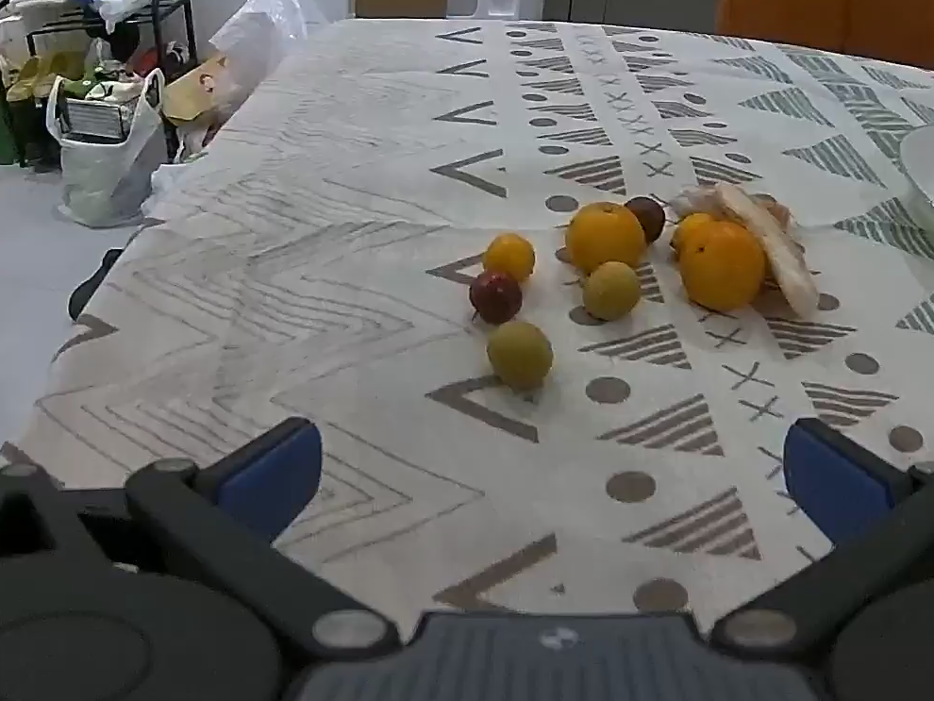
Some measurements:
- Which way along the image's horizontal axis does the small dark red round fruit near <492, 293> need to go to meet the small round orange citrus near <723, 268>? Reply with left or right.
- right
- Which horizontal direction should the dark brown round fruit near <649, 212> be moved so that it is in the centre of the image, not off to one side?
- left
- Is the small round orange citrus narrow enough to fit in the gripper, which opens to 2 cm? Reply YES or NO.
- NO
